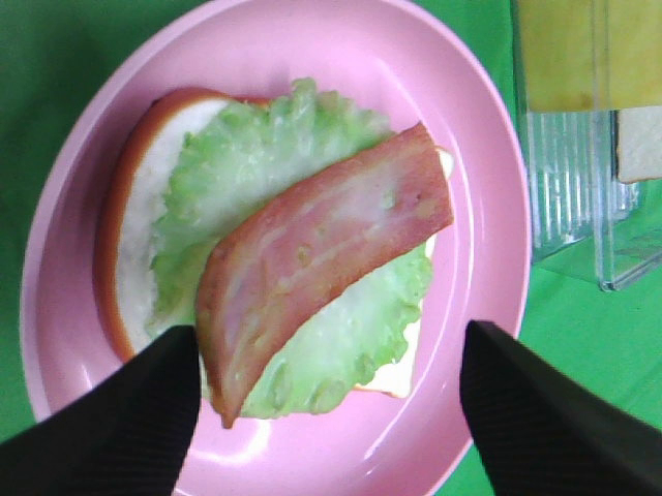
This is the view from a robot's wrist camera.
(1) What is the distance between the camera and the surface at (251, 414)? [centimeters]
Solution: 17.3 centimeters.
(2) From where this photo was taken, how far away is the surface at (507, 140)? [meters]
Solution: 0.227 meters.
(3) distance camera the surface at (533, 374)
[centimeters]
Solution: 9.1 centimeters.
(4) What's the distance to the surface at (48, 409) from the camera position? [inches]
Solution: 5.2 inches.
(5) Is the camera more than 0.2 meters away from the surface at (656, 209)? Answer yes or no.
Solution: Yes.
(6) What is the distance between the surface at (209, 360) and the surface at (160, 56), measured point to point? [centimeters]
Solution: 8.4 centimeters.
